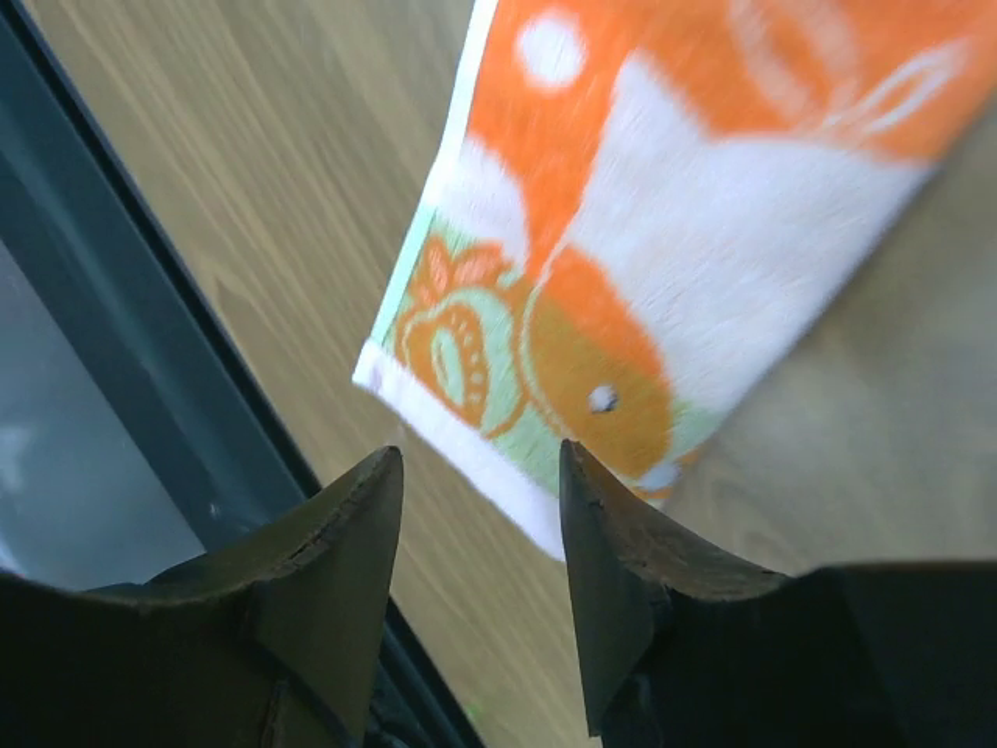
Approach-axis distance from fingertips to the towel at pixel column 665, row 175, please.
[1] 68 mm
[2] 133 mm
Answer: 1
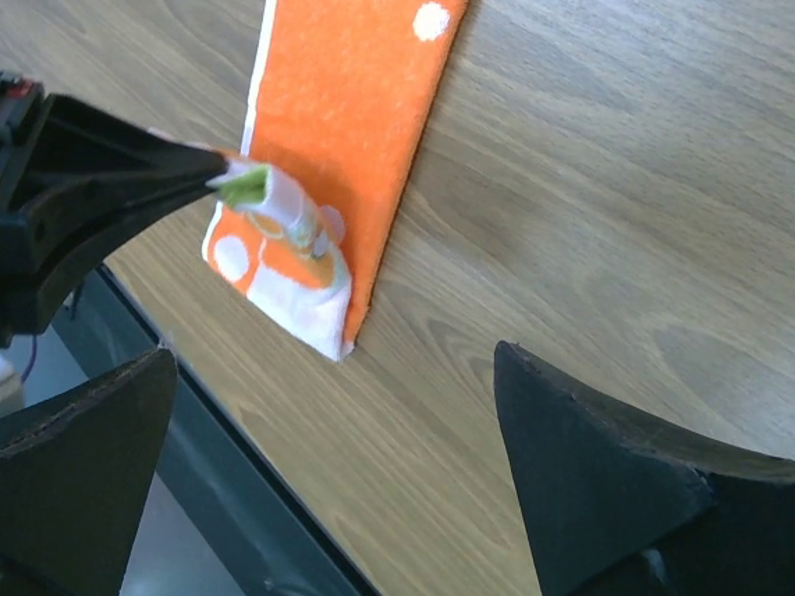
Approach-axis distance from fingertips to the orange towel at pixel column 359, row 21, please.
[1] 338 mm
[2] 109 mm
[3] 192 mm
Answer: 3
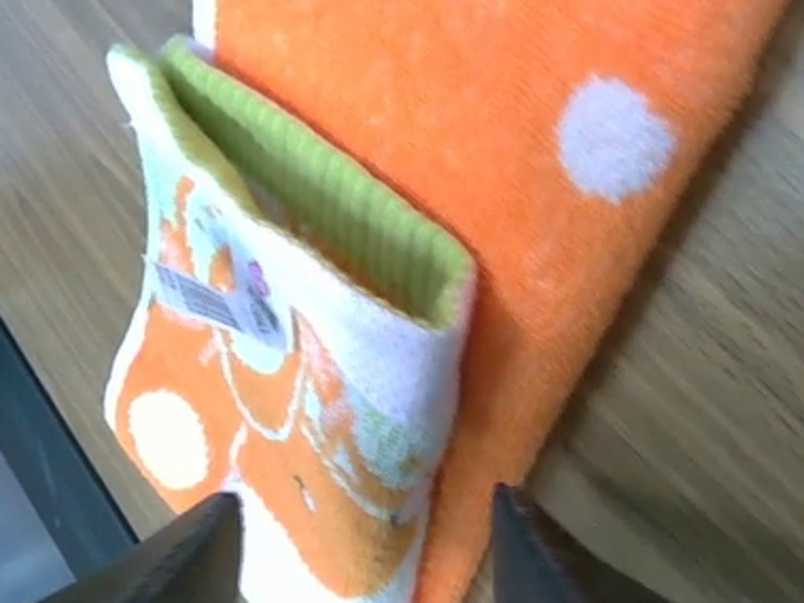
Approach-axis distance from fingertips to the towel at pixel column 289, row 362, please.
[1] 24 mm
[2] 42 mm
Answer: 2
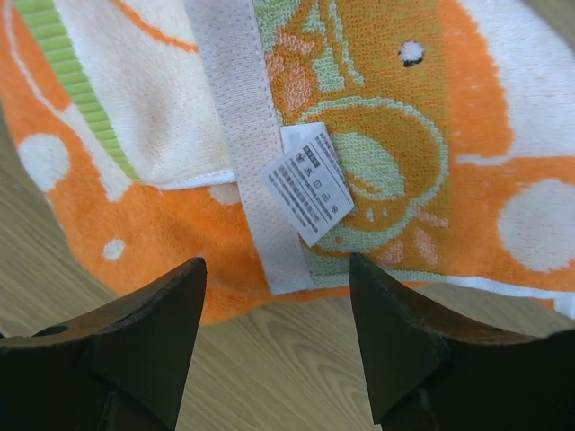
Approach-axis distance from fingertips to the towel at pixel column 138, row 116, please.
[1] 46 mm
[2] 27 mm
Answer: 1
